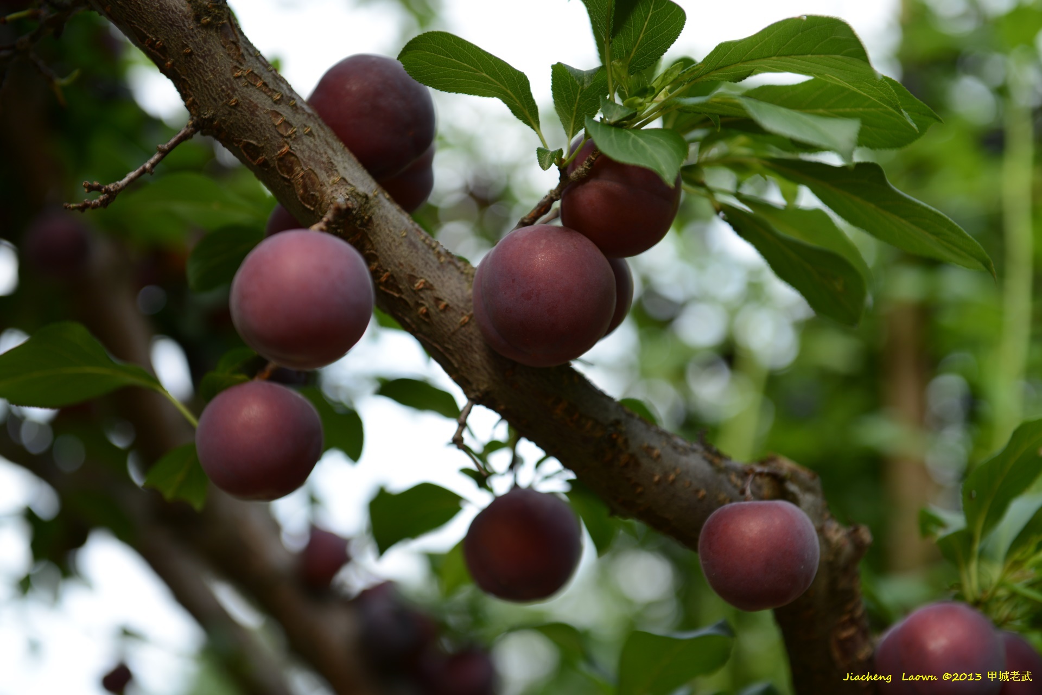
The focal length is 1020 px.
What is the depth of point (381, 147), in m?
0.386
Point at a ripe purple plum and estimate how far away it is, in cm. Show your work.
Position in the image: (302, 298)
Opposite edges: (232, 319), (370, 278)
Span in the image = sqrt((370 - 232)**2 + (319 - 278)**2) = 144 px
True span ~ 4.3 cm
Depth = focal length * true span / span in the image = 1020 * 4.3 / 144 = 30.5 cm
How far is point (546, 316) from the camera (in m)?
0.330
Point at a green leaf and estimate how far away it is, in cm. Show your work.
Position in the image: (885, 209)
Opposite edges: (766, 159), (993, 266)
Span in the image = sqrt((993 - 766)**2 + (266 - 159)**2) = 251 px
True span ~ 9.5 cm
Depth = focal length * true span / span in the image = 1020 * 9.5 / 251 = 38.6 cm
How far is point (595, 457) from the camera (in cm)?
38.9
